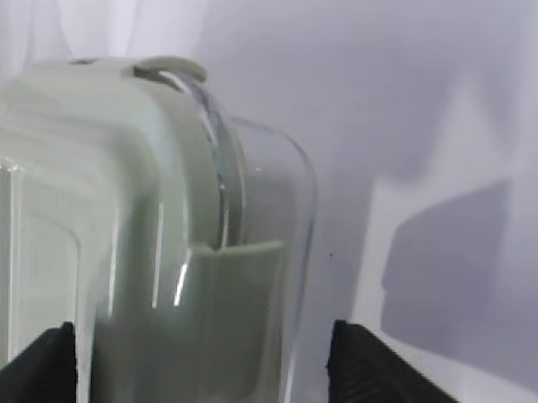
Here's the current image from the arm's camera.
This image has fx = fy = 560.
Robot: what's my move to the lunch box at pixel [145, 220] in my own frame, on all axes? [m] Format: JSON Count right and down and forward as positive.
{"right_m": -0.01, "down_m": -0.03, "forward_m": 0.00}
